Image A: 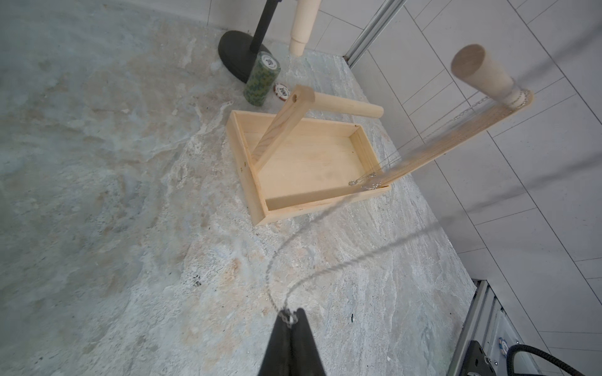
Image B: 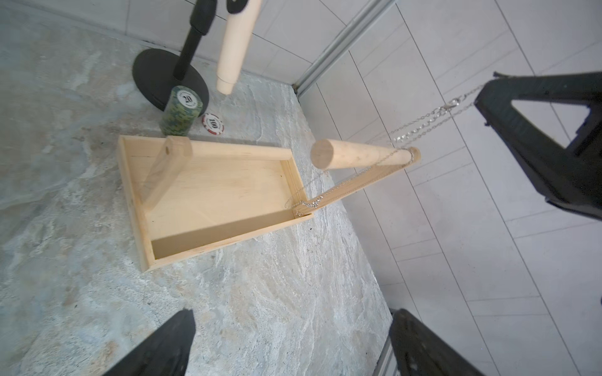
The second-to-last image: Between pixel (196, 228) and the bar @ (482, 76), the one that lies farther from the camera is pixel (196, 228).
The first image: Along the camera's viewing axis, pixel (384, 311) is 0.34 m out.
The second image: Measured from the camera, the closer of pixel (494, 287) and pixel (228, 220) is pixel (228, 220).
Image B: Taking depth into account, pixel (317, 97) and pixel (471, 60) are 0.37 m apart.
